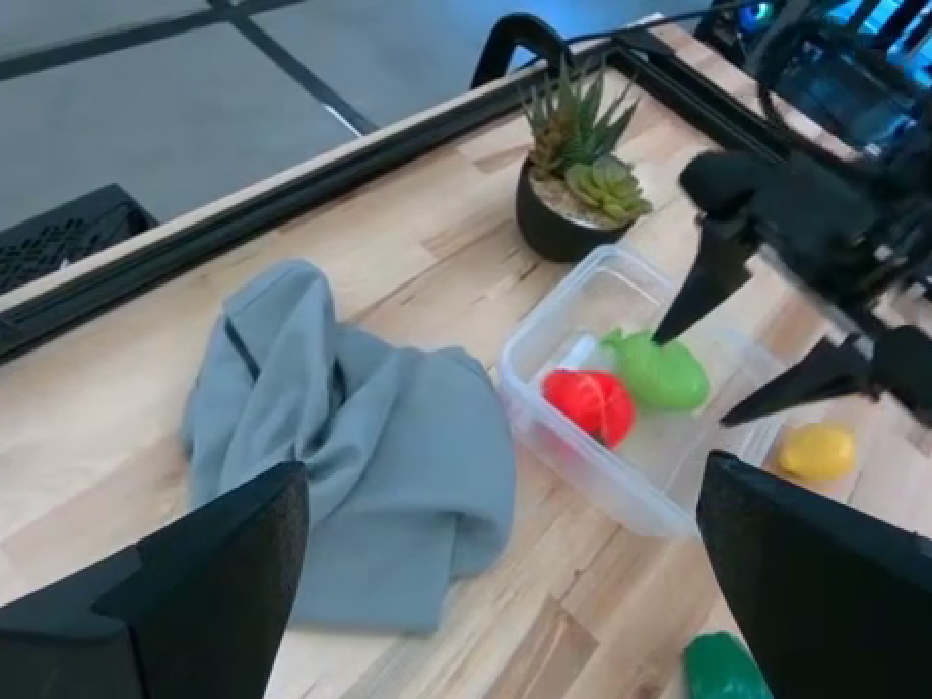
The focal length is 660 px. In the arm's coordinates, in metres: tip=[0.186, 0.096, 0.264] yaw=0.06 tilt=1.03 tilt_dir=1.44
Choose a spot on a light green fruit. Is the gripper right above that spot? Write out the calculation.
Light green fruit: at (660, 372)
Where the gripper would land: below the image
Gap right in the image ~ 0.219 m
Gap up in the image ~ 0.230 m
Image right, in the arm's axes = (cos(yaw), sin(yaw)) = (cos(0.06), sin(0.06)) = (0.998, 0.060)
Image up, in the arm's axes = (-sin(yaw), cos(yaw)) = (-0.060, 0.998)
Move = gap right * image right + gap up * image up = 0.219 * (0.998, 0.060) + 0.230 * (-0.060, 0.998) = (0.205, 0.243) m
Target = tip + move = (0.186, 0.096) + (0.205, 0.243) = (0.391, 0.339) m
Distance to move = sqrt(0.205**2 + 0.243**2) = 0.318 m
Lined up (within 0.02 m)? 0.318 >= 0.02, so no
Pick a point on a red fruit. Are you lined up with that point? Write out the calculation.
Red fruit: at (587, 395)
Where the gripper would land: below the image
Gap right in the image ~ 0.152 m
Gap up in the image ~ 0.190 m
Image right, in the arm's axes = (cos(yaw), sin(yaw)) = (cos(0.06), sin(0.06)) = (0.998, 0.060)
Image up, in the arm's axes = (-sin(yaw), cos(yaw)) = (-0.060, 0.998)
Move = gap right * image right + gap up * image up = 0.152 * (0.998, 0.060) + 0.190 * (-0.060, 0.998) = (0.140, 0.199) m
Target = tip + move = (0.186, 0.096) + (0.140, 0.199) = (0.326, 0.295) m
Distance to move = sqrt(0.140**2 + 0.199**2) = 0.243 m
Lined up (within 0.02 m)? 0.243 >= 0.02, so no
